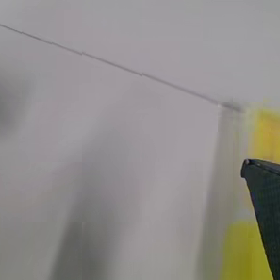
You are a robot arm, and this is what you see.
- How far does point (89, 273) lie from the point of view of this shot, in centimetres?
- 13.0 centimetres
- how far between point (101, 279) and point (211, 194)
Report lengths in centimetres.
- 6.1 centimetres
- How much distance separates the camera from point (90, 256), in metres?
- 0.135 metres
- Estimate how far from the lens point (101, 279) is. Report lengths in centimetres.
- 13.0 centimetres
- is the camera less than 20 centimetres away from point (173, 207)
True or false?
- true
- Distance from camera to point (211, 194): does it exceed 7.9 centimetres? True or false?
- true
